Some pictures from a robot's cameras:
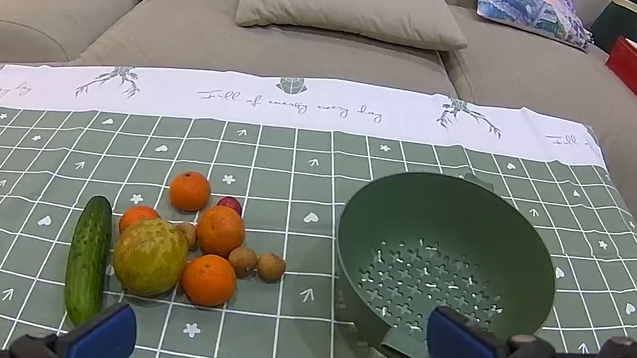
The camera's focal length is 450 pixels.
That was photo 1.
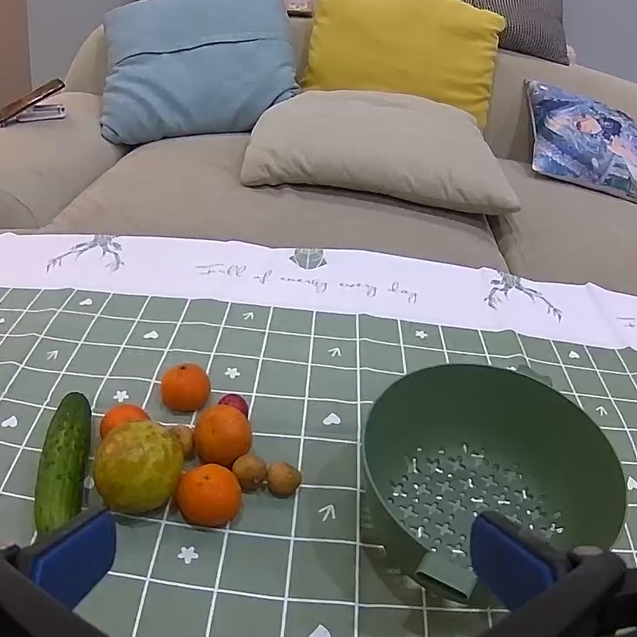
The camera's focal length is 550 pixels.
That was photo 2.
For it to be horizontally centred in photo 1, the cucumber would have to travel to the right.
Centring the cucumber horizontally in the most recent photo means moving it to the right.
